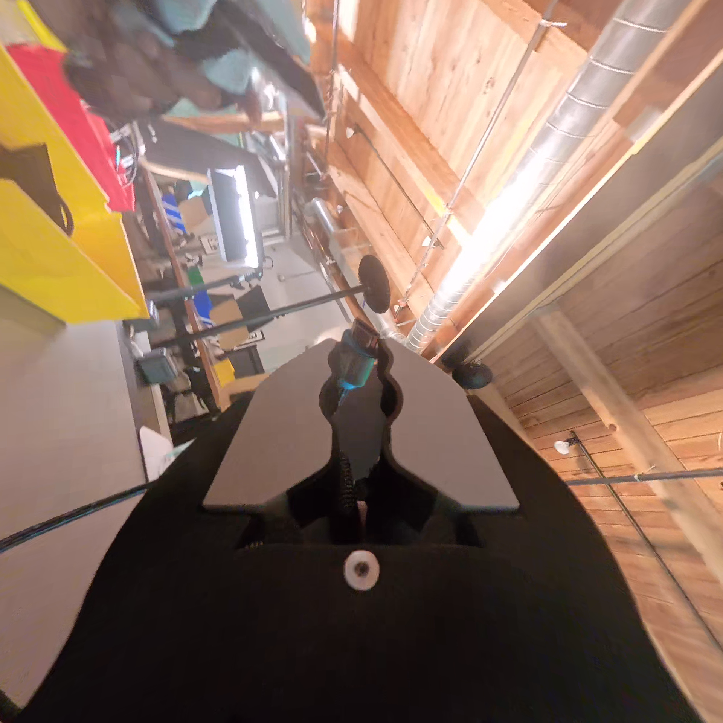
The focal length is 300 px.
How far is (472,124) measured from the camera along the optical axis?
276.2 cm

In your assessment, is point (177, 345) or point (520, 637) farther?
point (177, 345)

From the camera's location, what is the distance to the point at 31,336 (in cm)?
37.5

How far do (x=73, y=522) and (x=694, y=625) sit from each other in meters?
4.149

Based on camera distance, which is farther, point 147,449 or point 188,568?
point 147,449

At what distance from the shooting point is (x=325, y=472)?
7.1cm

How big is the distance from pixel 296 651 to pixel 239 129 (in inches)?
246.75

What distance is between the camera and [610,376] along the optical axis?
237.8cm

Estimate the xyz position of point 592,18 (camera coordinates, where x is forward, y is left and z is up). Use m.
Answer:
(1.824, -1.392, 2.062)

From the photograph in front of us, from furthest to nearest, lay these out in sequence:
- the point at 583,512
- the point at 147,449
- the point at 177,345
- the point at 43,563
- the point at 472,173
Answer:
the point at 472,173 → the point at 177,345 → the point at 147,449 → the point at 43,563 → the point at 583,512

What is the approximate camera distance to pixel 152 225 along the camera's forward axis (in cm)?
240.0

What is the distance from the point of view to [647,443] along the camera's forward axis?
2.182 meters

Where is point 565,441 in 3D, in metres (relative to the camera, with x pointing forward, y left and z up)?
(2.758, -1.854, -0.731)

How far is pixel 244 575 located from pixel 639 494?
3.538m

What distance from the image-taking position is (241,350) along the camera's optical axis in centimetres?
332.3

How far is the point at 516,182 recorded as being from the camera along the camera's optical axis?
5.717ft

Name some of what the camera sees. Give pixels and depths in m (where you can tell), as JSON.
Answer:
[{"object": "wooden plank ceiling", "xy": [430, 98], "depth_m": 3.072}, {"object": "round disc", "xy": [374, 283], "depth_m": 2.071}, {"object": "silver duct", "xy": [548, 164], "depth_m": 1.594}, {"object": "HDMI cable plug", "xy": [358, 358]}]

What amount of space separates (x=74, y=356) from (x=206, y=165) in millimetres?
952
